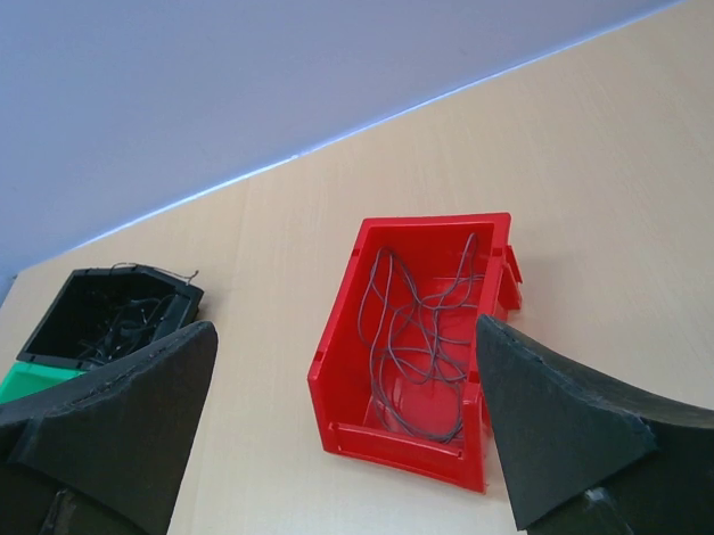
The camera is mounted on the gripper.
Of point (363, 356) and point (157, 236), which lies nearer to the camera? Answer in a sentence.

Of point (363, 356) and point (157, 236), the one in front from the camera's view is point (363, 356).

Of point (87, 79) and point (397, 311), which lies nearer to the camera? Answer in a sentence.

Of point (87, 79) and point (397, 311), the one in front from the camera's view is point (397, 311).

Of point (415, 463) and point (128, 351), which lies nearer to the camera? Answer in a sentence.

Of point (415, 463) and point (128, 351), the one in front from the camera's view is point (415, 463).

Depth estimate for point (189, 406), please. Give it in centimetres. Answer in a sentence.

The z-distance from the camera to point (189, 406) is 12.6 centimeters.

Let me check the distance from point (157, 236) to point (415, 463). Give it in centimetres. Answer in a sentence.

From point (157, 236) to point (415, 463) it is 52.6 centimeters.

